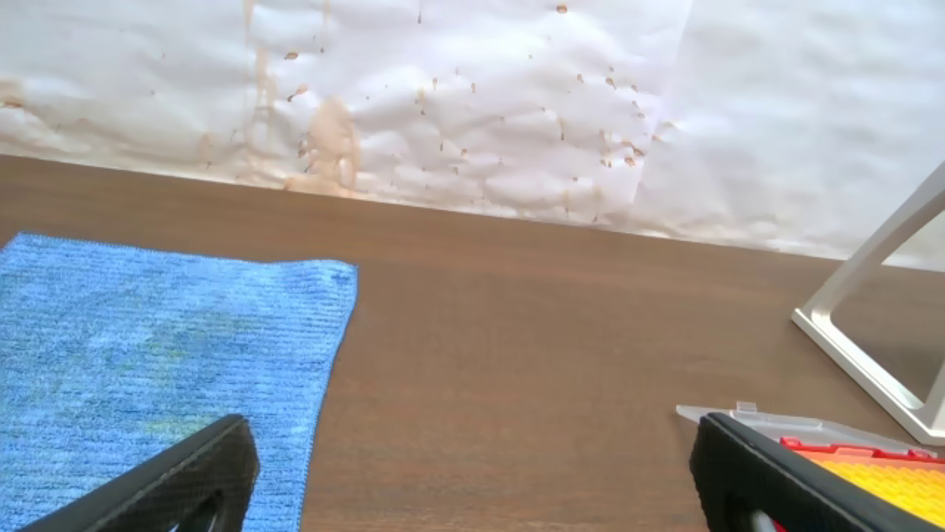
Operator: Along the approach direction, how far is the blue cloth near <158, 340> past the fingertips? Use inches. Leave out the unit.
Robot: 7
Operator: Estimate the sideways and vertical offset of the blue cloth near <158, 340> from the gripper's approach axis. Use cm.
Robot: left: 23 and down: 12
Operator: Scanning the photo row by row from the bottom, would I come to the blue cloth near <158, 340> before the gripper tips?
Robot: no
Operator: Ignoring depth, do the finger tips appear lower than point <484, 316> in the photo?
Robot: yes
